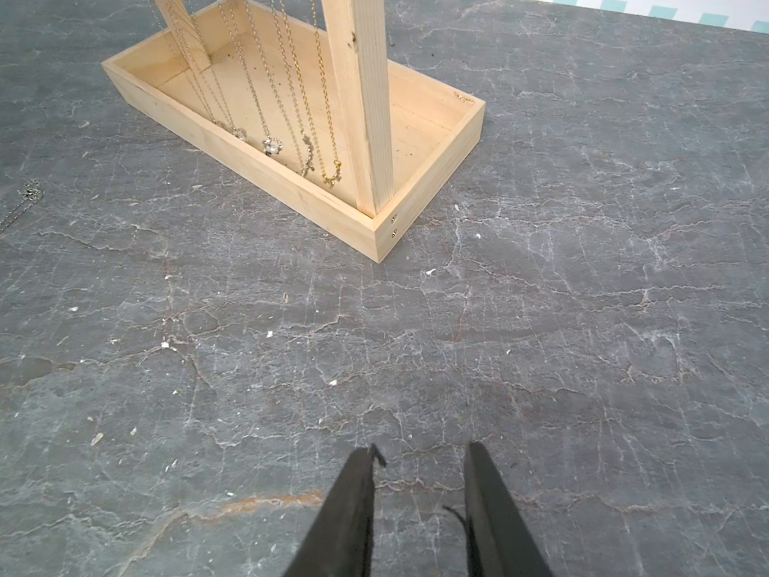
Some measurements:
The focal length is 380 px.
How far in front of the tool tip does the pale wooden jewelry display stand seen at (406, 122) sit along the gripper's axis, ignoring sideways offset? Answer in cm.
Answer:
30.9
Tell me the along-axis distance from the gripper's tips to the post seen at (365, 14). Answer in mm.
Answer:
133
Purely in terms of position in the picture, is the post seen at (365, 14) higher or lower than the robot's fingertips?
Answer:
higher
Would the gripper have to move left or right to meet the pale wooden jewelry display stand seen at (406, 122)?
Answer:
left
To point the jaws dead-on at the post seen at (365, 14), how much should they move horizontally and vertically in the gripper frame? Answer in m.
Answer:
0.025 left, 0.105 up
